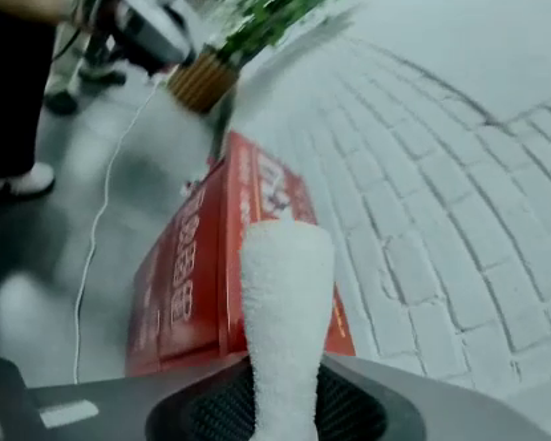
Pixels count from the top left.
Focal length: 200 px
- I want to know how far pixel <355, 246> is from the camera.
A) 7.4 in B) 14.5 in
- B
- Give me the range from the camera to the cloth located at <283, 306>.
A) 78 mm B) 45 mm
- A
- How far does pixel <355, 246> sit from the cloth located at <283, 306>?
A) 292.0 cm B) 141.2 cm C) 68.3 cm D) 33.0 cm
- D
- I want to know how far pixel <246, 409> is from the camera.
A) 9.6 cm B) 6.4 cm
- B
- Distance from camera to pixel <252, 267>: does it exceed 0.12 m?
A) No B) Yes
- A
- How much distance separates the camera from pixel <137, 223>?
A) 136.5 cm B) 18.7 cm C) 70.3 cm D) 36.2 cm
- C
